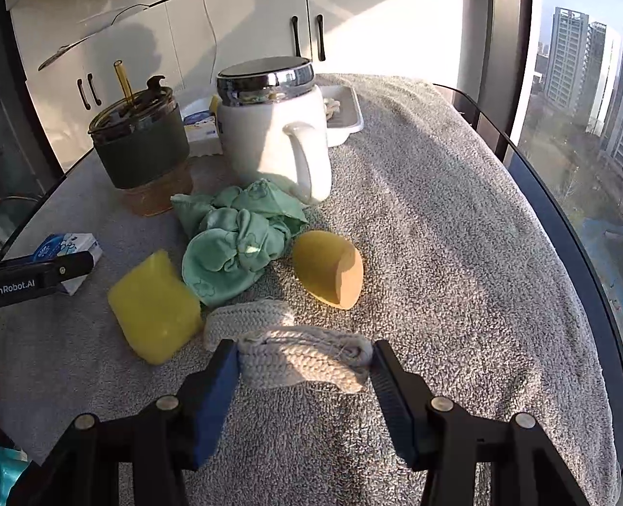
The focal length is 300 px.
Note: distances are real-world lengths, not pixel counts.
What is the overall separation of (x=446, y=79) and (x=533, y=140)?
0.301 m

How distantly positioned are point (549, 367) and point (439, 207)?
16.1 centimetres

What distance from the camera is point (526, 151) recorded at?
0.663 metres

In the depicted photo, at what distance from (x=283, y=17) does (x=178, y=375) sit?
31.07 inches

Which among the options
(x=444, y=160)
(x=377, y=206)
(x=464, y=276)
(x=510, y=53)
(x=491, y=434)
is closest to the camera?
(x=491, y=434)

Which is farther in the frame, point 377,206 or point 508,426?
point 377,206

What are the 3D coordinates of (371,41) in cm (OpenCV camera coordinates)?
(15.2, -53.5, 60.4)

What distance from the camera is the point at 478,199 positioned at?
25.6cm

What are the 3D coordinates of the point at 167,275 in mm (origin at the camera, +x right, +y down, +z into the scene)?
(-94, 14, 179)

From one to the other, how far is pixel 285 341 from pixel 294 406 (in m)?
0.058

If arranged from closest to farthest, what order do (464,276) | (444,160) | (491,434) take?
1. (491,434)
2. (464,276)
3. (444,160)

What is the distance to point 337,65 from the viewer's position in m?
0.665

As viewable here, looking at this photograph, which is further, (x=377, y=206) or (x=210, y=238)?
(x=377, y=206)

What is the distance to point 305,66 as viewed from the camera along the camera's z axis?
0.182 m

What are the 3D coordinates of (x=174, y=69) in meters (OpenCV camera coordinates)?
(-0.394, -0.547, 0.688)

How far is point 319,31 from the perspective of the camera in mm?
601

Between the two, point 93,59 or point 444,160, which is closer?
point 444,160

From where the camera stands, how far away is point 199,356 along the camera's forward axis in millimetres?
165

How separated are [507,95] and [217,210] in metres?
0.781

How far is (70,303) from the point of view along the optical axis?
19.7 cm

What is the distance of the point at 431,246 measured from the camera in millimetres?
217

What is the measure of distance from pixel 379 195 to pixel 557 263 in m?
0.176

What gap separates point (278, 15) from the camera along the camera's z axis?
0.574 meters
